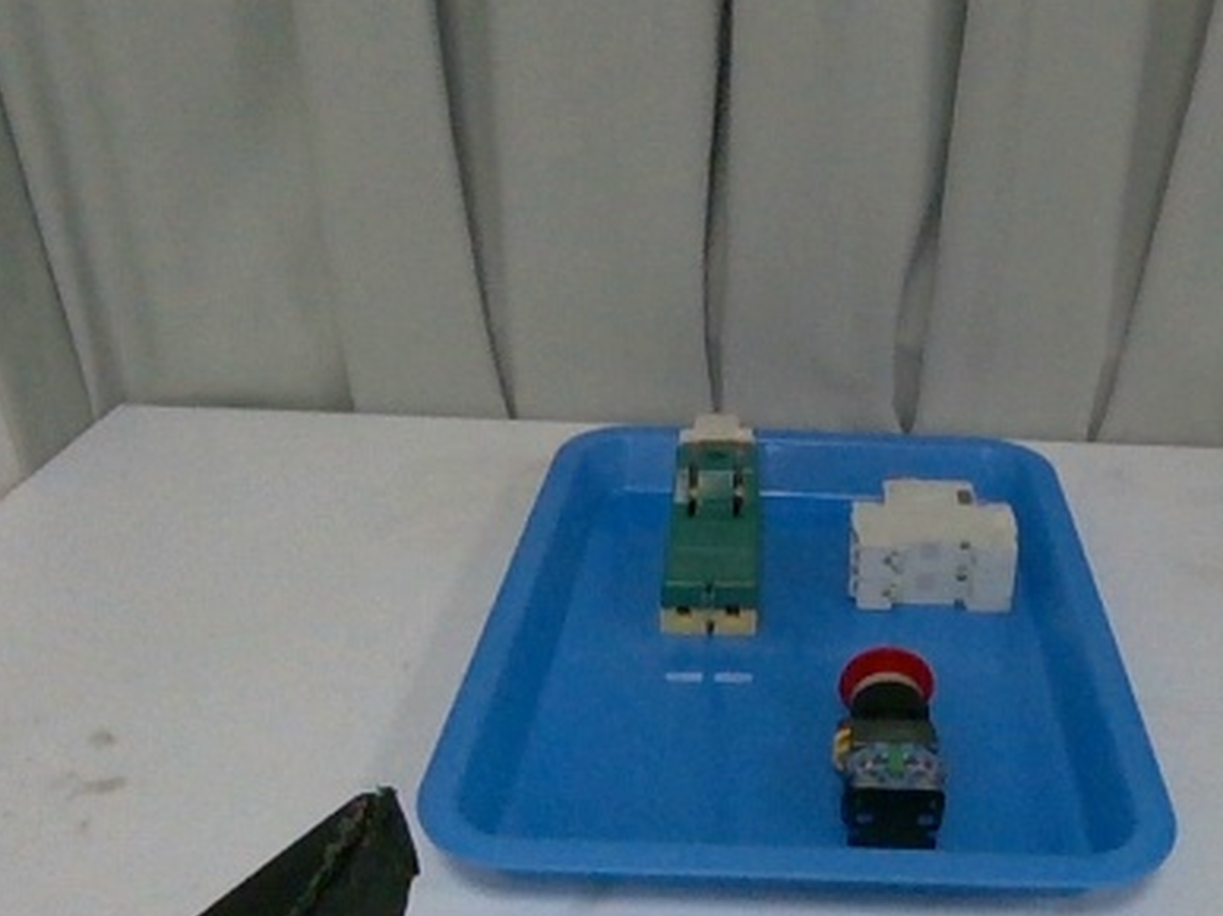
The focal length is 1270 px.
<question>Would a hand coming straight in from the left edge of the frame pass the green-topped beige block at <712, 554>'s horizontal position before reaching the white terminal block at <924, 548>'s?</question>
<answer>Yes.</answer>
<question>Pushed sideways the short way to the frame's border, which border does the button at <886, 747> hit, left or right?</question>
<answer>Right.</answer>
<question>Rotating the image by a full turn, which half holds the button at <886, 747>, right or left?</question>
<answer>Right.</answer>
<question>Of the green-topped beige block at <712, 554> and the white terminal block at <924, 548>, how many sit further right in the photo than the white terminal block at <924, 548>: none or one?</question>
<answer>None.</answer>
